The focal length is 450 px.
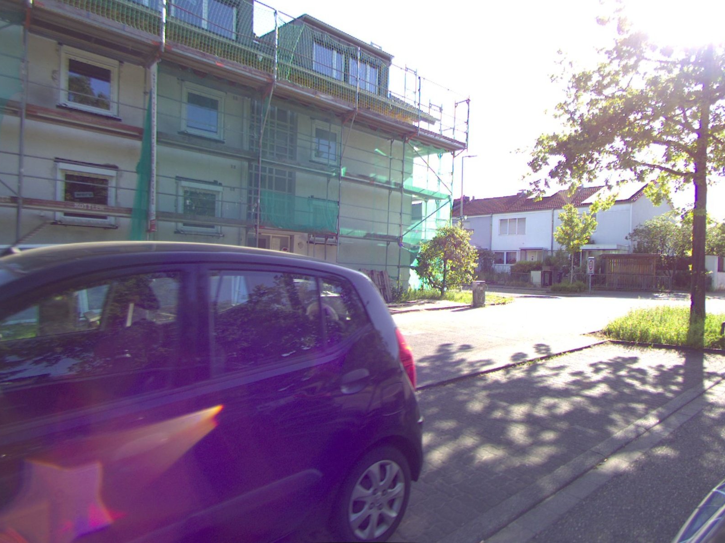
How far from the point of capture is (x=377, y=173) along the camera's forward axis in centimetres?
1793

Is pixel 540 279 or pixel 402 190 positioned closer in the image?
pixel 402 190

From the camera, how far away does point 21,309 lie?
1542 mm

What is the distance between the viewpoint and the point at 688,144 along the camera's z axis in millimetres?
10596

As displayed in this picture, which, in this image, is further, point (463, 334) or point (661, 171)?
point (661, 171)

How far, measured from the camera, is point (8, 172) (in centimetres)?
967

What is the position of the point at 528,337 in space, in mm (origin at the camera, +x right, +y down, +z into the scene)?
(3165, 1212, 8555)

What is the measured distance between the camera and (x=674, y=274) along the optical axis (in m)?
28.8

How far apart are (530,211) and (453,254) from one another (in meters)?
26.1

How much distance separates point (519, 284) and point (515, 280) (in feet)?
3.66

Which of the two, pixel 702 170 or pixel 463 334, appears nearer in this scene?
pixel 463 334

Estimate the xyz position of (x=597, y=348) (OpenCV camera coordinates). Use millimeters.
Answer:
(4183, 1316, 7958)

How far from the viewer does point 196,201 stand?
40.3ft

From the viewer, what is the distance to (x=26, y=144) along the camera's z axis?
10.7m

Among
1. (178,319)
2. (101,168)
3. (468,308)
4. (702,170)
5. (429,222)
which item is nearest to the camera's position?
(178,319)

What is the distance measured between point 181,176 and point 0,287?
37.6 ft

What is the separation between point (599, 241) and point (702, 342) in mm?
26319

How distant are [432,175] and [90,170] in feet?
39.8

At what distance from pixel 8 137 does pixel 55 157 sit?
0.94 meters

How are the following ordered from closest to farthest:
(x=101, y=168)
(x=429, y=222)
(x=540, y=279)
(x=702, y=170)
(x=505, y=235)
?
(x=702, y=170), (x=101, y=168), (x=429, y=222), (x=540, y=279), (x=505, y=235)

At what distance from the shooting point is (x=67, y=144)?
11.2 metres

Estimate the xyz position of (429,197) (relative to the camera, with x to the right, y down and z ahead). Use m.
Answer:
(2.78, -2.95, 18.56)

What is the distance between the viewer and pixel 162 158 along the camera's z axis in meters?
12.6
